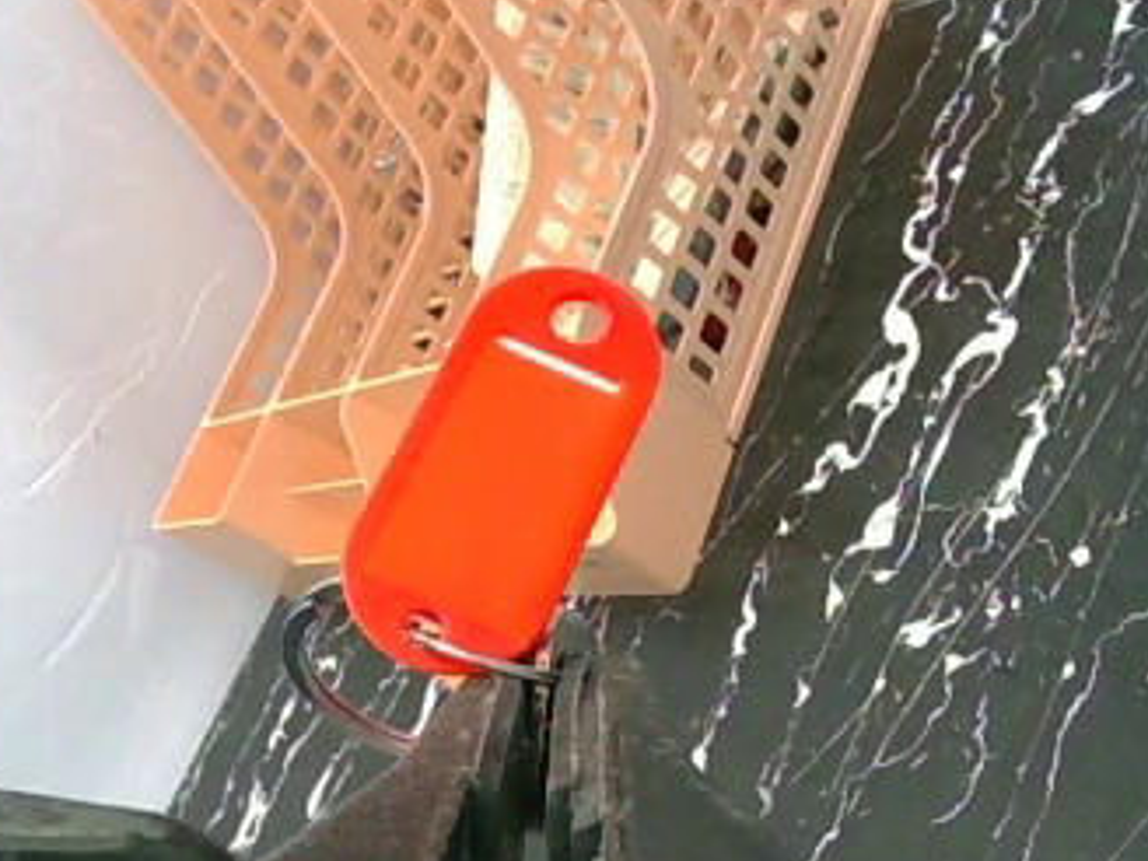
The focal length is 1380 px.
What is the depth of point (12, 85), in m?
0.712
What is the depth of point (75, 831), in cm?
16.3
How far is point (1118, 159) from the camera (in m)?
0.472
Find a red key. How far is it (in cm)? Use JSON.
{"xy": [467, 544], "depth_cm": 14.0}
